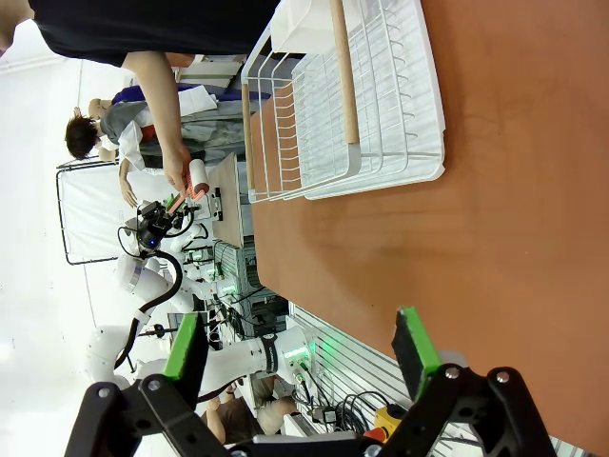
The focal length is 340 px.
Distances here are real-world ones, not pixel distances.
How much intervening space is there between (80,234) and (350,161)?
3.497 metres

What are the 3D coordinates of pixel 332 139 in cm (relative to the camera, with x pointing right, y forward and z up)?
(5.3, 65.2, 18.6)

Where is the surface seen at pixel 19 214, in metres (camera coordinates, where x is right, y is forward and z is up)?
(-2.947, 2.675, 0.212)

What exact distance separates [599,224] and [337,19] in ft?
1.127

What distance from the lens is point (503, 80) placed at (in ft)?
1.001

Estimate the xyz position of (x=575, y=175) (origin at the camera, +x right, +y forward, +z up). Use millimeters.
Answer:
(254, 249, 56)

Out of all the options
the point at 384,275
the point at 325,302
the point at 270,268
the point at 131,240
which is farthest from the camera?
the point at 270,268

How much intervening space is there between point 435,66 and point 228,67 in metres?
3.616

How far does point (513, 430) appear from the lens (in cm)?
6.9

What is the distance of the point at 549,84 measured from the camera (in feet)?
0.837

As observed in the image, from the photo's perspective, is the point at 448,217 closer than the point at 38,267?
Yes

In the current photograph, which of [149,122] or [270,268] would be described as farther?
[149,122]

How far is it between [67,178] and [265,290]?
2374 mm

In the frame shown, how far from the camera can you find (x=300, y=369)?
107.4 cm

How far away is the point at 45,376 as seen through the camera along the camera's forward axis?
2785 mm

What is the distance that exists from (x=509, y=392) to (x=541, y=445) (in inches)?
0.83

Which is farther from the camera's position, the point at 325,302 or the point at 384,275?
the point at 325,302

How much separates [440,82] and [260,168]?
804 mm

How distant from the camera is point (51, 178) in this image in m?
2.817

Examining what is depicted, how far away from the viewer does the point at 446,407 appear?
80 mm

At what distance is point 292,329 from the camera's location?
1.134 m

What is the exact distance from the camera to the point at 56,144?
110.81 inches

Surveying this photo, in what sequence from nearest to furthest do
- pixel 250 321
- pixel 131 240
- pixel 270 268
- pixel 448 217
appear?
pixel 448 217 < pixel 131 240 < pixel 270 268 < pixel 250 321
